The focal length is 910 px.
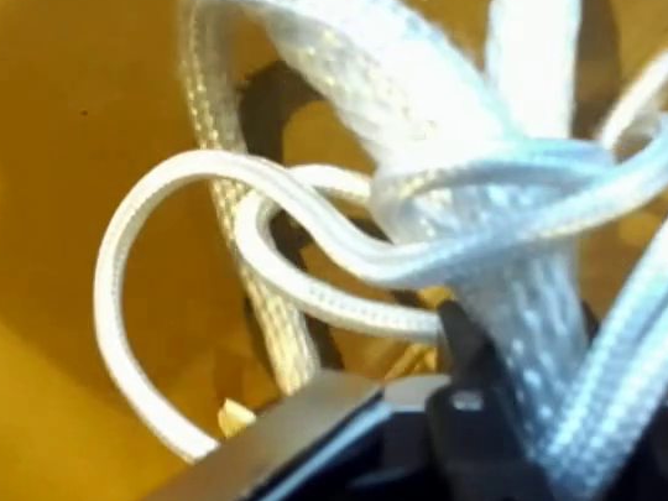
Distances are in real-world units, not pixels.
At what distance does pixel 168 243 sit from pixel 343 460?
0.194m

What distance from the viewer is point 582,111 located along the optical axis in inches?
11.21

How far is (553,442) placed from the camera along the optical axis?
13.5 centimetres

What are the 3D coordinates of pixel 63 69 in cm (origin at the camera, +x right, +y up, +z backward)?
(-8.8, 5.9, -30.0)

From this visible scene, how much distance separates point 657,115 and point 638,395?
16.7cm

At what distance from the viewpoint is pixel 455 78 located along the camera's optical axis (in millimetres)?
147

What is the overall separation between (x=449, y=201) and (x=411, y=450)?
0.043 m

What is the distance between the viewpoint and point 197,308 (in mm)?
300

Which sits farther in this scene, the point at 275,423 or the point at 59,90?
the point at 59,90

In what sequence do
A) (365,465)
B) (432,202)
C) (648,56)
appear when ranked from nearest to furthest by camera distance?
(365,465), (432,202), (648,56)

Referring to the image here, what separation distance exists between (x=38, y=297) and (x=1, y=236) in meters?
0.023

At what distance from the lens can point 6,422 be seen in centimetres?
30.8

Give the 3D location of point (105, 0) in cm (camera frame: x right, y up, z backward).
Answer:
(-7.3, 8.0, -29.7)

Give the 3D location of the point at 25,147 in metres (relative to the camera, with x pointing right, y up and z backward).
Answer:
(-0.101, 0.034, -0.302)

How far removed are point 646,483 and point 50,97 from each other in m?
0.238

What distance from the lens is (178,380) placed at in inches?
11.90

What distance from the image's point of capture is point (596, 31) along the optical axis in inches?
11.13

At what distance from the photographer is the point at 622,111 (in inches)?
11.01

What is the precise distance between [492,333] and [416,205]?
0.080ft

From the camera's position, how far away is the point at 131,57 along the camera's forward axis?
0.977ft

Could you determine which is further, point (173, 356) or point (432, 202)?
point (173, 356)

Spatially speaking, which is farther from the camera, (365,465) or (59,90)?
(59,90)

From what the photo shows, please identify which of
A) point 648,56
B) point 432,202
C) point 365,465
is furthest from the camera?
point 648,56
